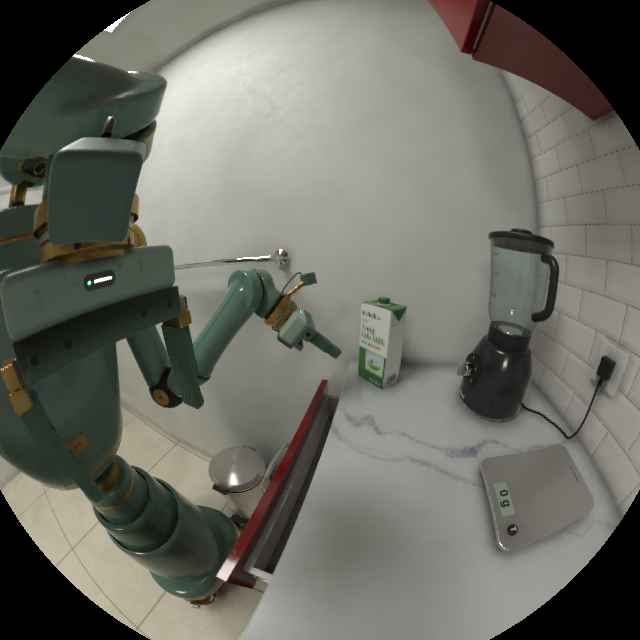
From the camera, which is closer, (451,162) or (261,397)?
(451,162)

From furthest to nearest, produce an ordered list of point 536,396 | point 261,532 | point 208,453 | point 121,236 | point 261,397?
point 208,453
point 261,397
point 536,396
point 261,532
point 121,236

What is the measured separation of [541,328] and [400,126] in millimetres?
674

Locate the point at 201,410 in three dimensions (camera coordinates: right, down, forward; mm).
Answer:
(-603, 461, 932)

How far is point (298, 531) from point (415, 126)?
2.806 feet

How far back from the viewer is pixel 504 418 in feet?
0.984

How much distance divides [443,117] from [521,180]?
0.928 feet

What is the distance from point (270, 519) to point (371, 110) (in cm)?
94.1

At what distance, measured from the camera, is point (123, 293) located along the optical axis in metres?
0.081

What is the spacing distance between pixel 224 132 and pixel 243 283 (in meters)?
0.638

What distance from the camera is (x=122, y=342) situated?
3.404 ft

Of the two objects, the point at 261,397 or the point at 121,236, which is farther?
the point at 261,397

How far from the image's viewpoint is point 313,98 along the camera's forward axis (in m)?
0.413

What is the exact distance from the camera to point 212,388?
845 millimetres

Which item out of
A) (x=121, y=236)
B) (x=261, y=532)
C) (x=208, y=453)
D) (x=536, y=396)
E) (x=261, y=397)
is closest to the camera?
(x=121, y=236)

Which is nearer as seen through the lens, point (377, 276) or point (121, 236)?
point (121, 236)

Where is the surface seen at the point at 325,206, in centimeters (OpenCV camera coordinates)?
(1.4, -29.8, 52.0)

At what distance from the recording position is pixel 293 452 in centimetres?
35.8

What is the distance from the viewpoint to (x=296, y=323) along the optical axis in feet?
1.188

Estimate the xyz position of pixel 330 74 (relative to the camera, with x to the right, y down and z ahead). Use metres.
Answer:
(0.033, -0.768, 0.367)

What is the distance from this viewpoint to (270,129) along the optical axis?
476 millimetres

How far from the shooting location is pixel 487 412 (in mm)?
320

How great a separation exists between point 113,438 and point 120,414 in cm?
5.6
